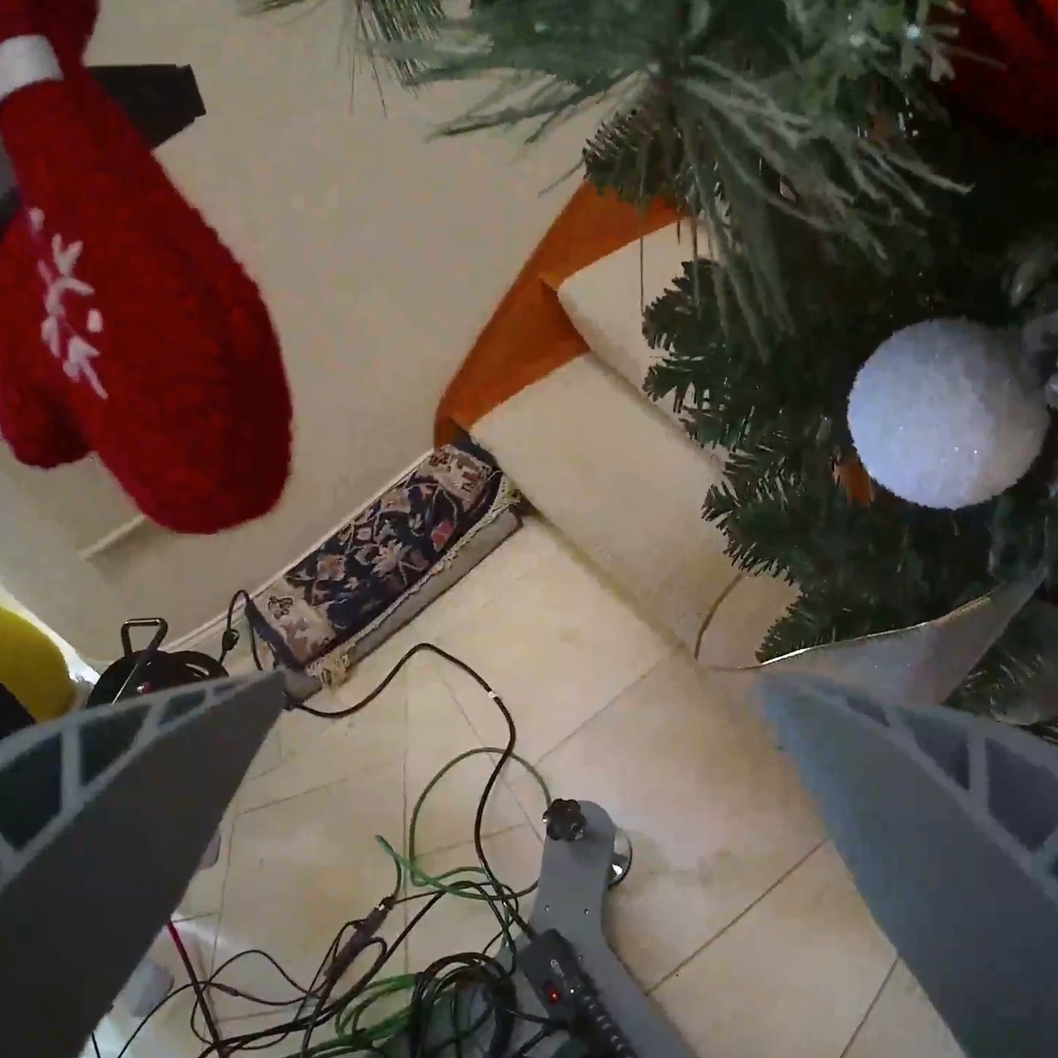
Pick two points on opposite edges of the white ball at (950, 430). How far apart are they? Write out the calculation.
Physical size: about 6.6 cm
Opposite edges: (908, 326), (980, 501)
Size in the image = sqrt((980 - 908)^2 + (501 - 326)^2) = 189 px
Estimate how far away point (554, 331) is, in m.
1.739
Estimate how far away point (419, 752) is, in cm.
131.2
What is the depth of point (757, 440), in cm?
34.0
